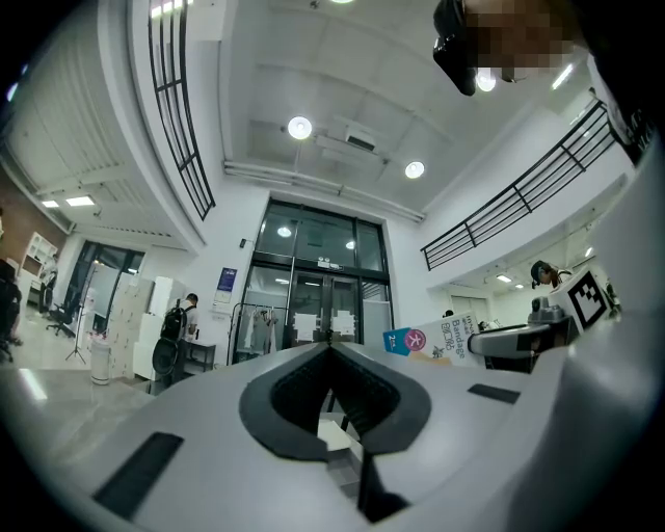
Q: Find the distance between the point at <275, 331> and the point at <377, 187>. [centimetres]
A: ~462cm
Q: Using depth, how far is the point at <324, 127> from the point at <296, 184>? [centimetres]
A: ~152cm
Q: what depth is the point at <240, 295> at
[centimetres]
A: ~257cm
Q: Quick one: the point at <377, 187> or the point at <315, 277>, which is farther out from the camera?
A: The point at <377, 187>
